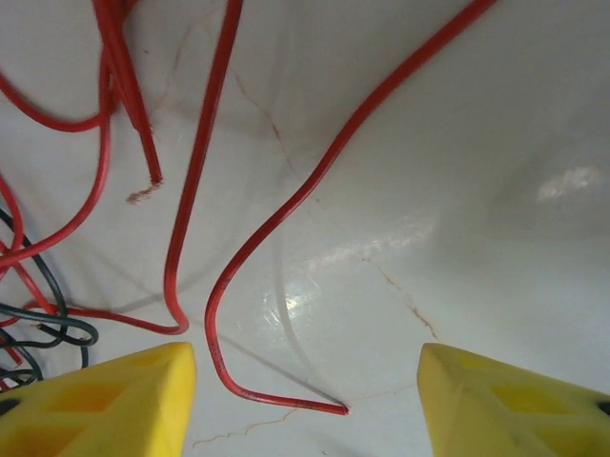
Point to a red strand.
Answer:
(282,215)

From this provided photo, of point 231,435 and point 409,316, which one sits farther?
point 231,435

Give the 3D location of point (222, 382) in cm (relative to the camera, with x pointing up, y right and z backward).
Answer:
(-6.9, -3.6, -16.8)

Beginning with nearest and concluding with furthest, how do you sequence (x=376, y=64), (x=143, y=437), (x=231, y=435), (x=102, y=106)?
(x=143, y=437), (x=376, y=64), (x=102, y=106), (x=231, y=435)

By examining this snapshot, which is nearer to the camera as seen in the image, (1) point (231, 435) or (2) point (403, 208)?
(2) point (403, 208)

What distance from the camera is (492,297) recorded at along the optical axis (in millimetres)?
109

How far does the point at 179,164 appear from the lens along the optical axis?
0.399 ft

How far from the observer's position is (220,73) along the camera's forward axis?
0.102 metres

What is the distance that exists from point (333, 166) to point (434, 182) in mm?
27

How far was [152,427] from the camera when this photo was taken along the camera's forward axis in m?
0.070

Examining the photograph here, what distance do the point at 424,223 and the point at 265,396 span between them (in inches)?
4.39

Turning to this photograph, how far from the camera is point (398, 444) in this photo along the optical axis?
0.510 ft

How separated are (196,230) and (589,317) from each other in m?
0.124

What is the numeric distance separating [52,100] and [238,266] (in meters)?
0.084

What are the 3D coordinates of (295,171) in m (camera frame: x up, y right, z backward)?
(0.017, -0.002, -0.110)

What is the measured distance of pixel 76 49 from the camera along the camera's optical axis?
0.113 m

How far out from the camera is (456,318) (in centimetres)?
11.7

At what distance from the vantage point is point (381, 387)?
142 millimetres
